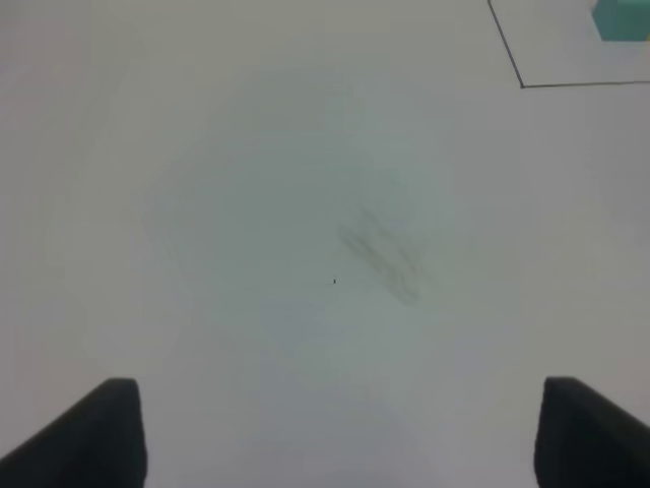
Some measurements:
[request] Of the two, the surface at (270, 131) and the surface at (558, 373), which one is farther back?
[reply] The surface at (270, 131)
[request] is the surface at (90, 201) behind the surface at (387, 449) depth-wise
[reply] Yes
[request] The surface at (477, 42) — depth?
[reply] 54.7 centimetres
